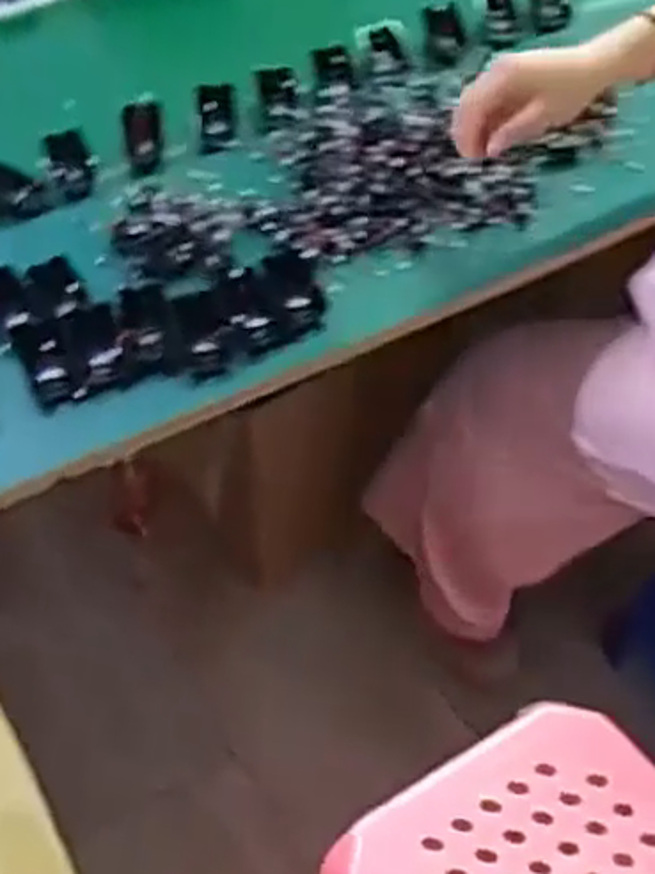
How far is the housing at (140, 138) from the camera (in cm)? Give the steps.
Opposite edges: (140, 100), (146, 175)
Actual span ~ 7.7 cm
Span in pixels = sqrt((146 - 140)**2 + (175 - 100)**2) = 75 px
Focal length ~ 1110 px
Depth = focal length * actual span / span in pixels = 1110 * 7.7 / 75 = 114.0 cm
